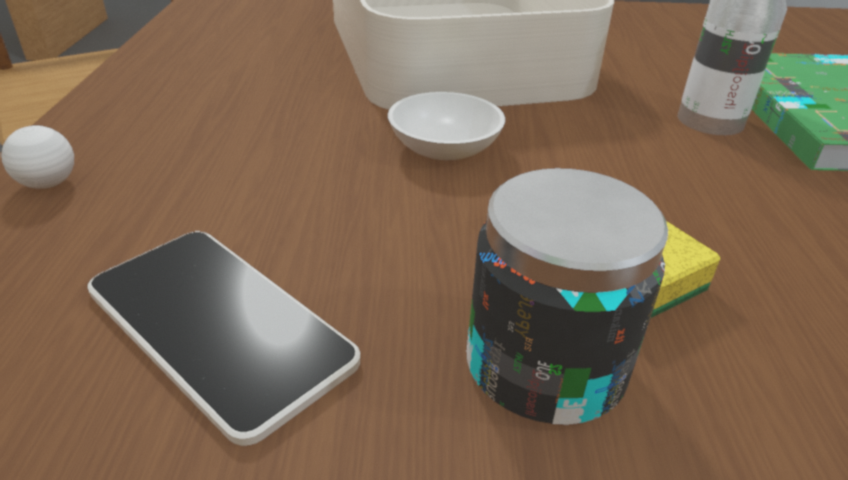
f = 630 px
range the ball located at [37, 157] to the spot at [584, 357] (centimetres): 37
which nearer the phone located at [225, 334] vs the book located at [807, 107]: phone
distance from camera to the spot at [584, 357] (centimetres): 26
the bowl located at [446, 124] ↔ the book located at [807, 107] distance (centimetres): 31
estimated depth of the ball located at [37, 157] (centimetres): 42
distance the spot at [270, 308] to the spot at [658, 219] (centimetres): 20
point-to-point distance the phone located at [225, 334]–the spot at [754, 42] (centimetres): 45
the bowl located at [446, 124] camera distance (centimetres): 53
